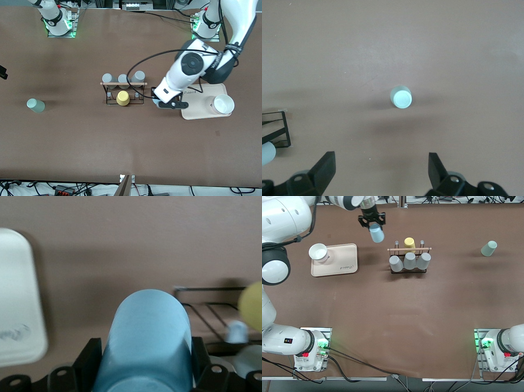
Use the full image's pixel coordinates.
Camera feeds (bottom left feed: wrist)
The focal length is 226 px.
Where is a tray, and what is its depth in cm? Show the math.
Pixel: (2, 300)
Edges: (10, 229), (10, 365)
Span in pixels = 365 − 229 = 136 px
Physical span ≈ 22.9 cm
Distance from the camera = focal length × physical span ÷ span in pixels = 226 × 22.9 ÷ 136 = 38.1 cm
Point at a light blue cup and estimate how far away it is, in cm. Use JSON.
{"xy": [144, 347], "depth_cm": 12.5}
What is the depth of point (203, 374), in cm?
10.7
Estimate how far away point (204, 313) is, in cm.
40.7
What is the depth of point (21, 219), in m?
0.35
